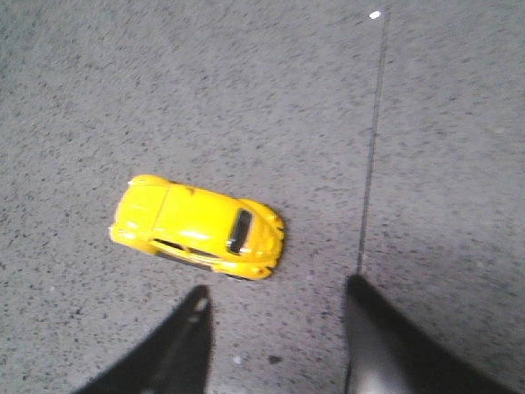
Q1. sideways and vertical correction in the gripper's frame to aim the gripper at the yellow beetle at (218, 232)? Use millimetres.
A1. Shift 35 mm to the left and 36 mm down.

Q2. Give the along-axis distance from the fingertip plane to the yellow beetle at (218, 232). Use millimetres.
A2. I'd say 125 mm.

